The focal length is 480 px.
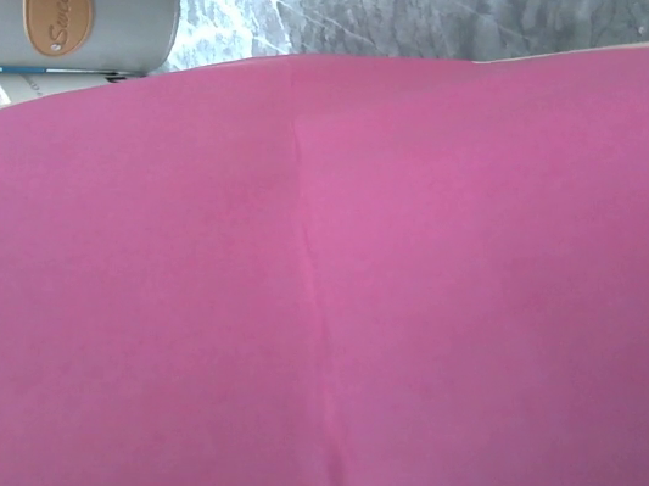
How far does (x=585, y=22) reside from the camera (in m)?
0.193

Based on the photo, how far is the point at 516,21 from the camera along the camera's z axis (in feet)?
0.683

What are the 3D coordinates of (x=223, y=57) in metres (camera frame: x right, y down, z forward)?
(-0.070, -0.128, 0.326)

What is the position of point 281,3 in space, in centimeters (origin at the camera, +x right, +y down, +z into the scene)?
(-2.6, -14.4, 28.4)

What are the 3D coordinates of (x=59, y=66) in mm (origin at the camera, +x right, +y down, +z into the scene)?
(-180, -120, 315)

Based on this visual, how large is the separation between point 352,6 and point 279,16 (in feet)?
0.178

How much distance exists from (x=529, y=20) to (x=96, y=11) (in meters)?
0.257

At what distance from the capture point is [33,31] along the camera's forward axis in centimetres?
28.0

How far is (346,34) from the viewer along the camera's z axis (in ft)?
0.860

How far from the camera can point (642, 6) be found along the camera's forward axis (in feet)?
0.593

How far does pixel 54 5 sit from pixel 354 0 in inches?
7.10

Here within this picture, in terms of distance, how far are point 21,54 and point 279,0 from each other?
0.537ft

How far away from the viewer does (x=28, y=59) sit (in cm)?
29.5

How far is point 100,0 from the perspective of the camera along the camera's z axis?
298 mm

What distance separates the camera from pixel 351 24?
10.20 inches

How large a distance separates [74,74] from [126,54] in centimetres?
3.9

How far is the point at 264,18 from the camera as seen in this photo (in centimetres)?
29.5
